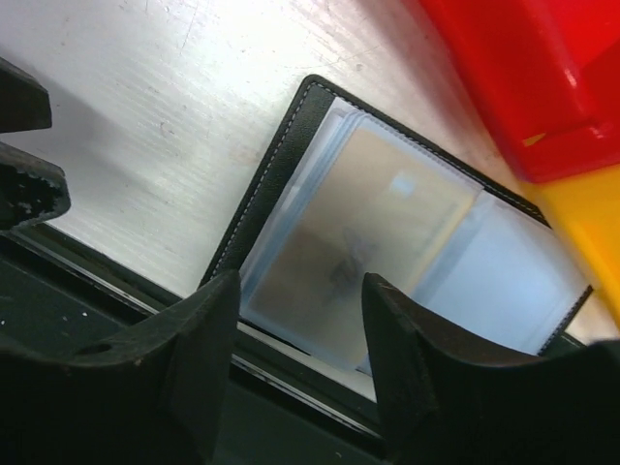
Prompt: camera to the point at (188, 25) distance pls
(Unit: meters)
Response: 0.135

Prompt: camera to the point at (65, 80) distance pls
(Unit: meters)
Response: 0.138

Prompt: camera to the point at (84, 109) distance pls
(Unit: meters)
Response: 0.141

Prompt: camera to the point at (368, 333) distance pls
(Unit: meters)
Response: 0.138

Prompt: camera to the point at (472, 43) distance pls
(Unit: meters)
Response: 0.109

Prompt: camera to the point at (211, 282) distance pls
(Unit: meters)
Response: 0.128

